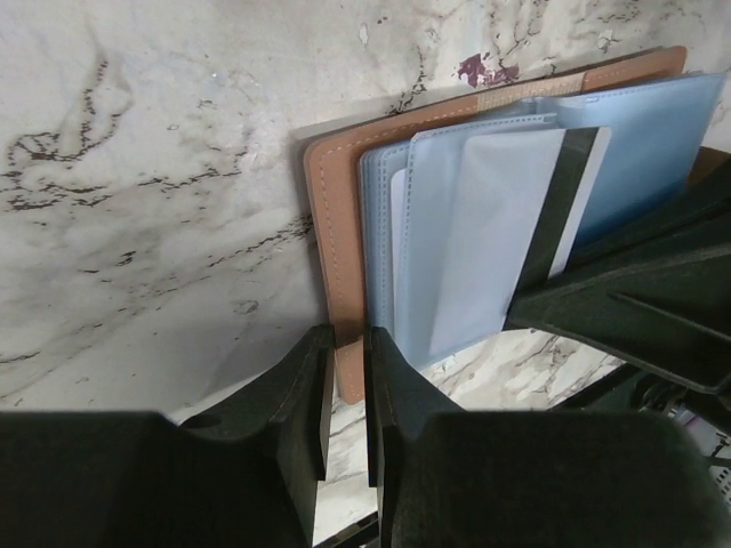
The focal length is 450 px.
**Question:** Relative to the camera, is pixel (x=436, y=30) farther off than pixel (x=436, y=453)?
**Answer:** Yes.

**Question:** Pick the nearer of pixel (x=406, y=17) and pixel (x=665, y=340).
**Answer:** Pixel (x=406, y=17).

**Question:** What is the depth value of pixel (x=71, y=273)? Use centimeters.
**Answer:** 10 centimetres.

**Question:** Which is nearer to us in this shot, pixel (x=282, y=89) or pixel (x=279, y=446)?
**Answer:** Pixel (x=279, y=446).

